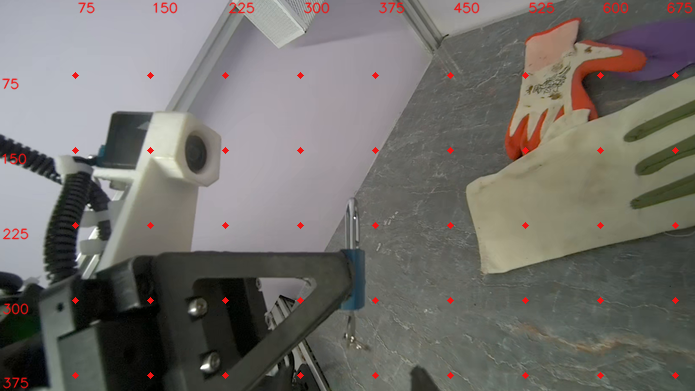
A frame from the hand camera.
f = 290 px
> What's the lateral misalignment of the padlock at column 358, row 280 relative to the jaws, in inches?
0.2 inches right
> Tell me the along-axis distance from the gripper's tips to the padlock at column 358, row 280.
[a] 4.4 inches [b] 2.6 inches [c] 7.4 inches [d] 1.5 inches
d
